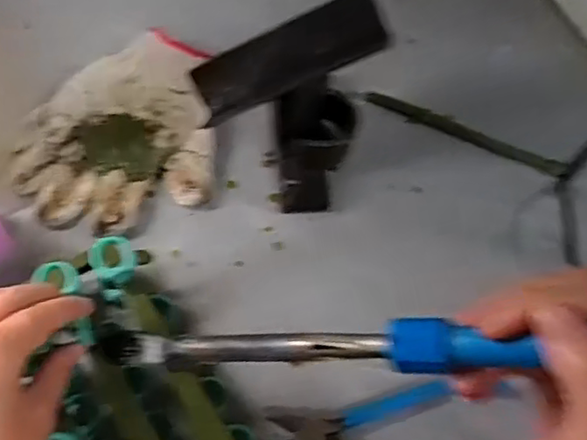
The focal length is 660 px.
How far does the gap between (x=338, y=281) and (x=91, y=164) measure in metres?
0.204

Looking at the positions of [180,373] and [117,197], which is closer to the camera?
[180,373]

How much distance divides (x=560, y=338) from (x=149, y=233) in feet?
0.958

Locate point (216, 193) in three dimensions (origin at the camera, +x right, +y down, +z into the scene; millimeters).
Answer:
(-59, -20, 495)

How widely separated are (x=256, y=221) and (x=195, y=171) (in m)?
0.060

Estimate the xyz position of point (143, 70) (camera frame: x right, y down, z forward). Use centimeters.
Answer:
(-12.2, -12.2, 52.7)

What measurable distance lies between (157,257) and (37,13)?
30.3 cm

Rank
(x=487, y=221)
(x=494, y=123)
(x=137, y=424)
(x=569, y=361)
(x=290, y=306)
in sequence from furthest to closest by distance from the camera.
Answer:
(x=494, y=123), (x=487, y=221), (x=290, y=306), (x=137, y=424), (x=569, y=361)

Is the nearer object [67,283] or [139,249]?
[67,283]

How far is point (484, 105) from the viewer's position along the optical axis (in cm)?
61.0

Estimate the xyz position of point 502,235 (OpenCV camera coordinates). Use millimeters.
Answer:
(147, 12, 520)

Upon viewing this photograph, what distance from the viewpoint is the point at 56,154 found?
1.606 feet

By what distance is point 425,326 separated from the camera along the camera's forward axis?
1.028ft

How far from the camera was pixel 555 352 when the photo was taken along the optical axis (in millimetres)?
282

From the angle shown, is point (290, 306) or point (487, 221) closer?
point (290, 306)

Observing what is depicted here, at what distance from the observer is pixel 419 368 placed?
1.014 feet

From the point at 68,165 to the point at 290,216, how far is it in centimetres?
17.3

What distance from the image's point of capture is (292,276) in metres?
0.479

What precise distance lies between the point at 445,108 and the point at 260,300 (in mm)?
264

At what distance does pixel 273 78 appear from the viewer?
0.481 m

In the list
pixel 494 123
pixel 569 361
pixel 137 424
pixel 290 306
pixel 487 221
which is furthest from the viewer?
pixel 494 123

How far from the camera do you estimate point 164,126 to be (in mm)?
516

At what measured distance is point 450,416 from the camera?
1.418ft
